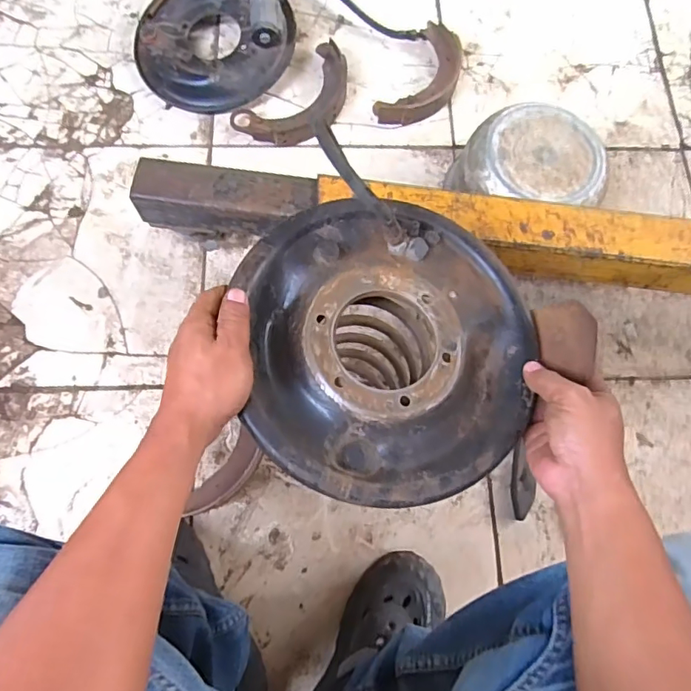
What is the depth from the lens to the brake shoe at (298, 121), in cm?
86.7
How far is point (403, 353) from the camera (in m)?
0.42
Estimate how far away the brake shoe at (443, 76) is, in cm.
89.9
